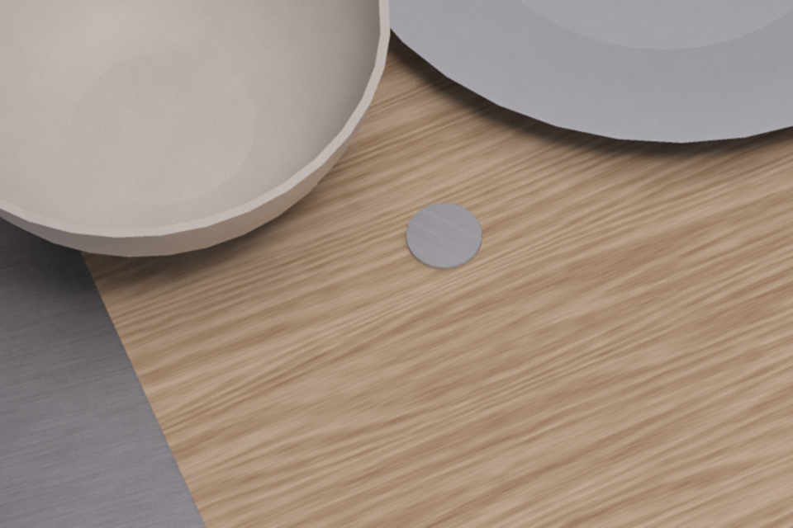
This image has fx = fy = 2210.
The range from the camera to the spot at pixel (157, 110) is 0.749m.
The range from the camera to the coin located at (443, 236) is 0.723m.
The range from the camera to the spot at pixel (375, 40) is 0.703m.
